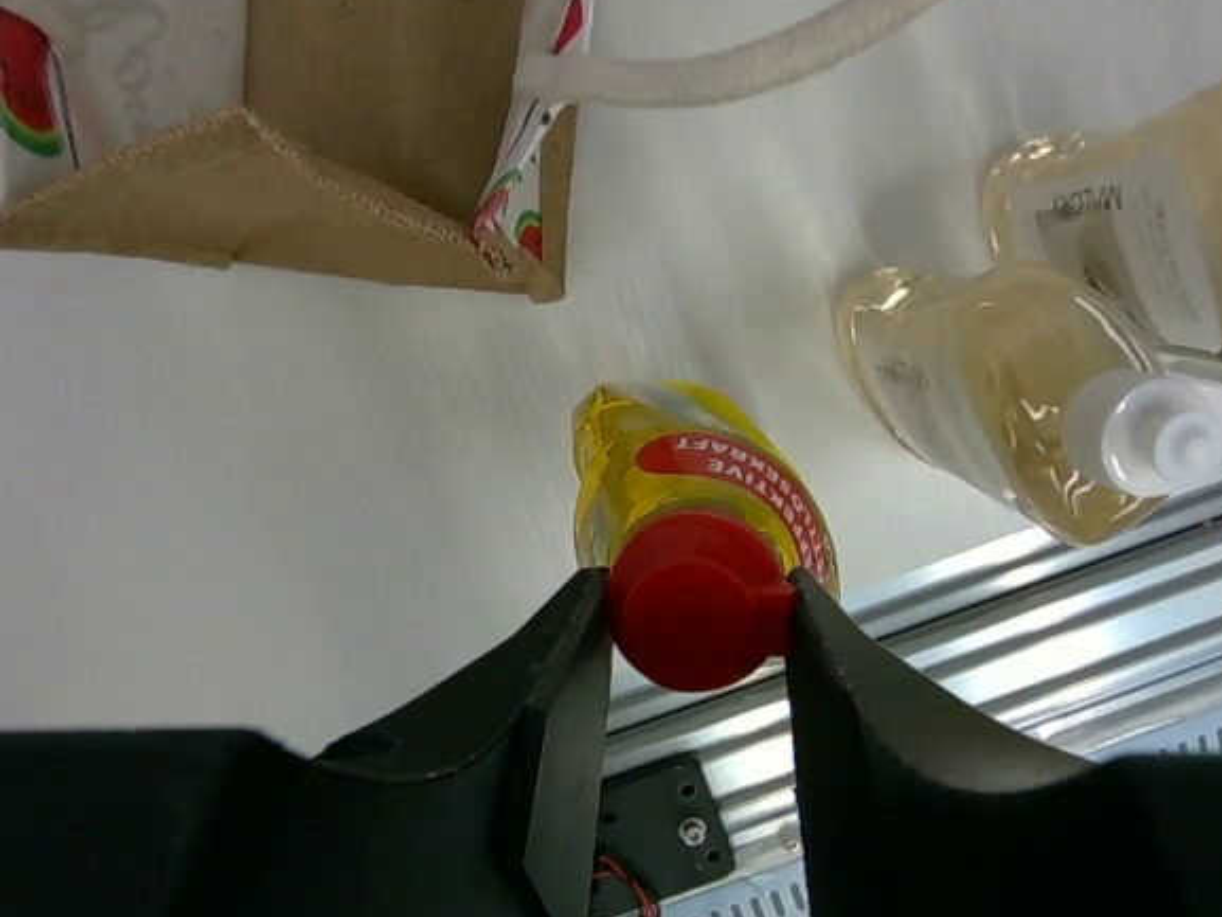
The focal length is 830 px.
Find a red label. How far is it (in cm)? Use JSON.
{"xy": [689, 454], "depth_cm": 17.6}
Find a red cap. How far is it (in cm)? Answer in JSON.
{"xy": [699, 591], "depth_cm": 12.9}
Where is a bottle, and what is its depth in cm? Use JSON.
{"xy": [699, 517], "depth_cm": 13.6}
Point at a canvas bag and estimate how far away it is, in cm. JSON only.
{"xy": [388, 153], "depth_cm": 32.5}
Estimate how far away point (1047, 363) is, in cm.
21.9
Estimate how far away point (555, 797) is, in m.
0.092
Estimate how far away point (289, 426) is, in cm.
35.4
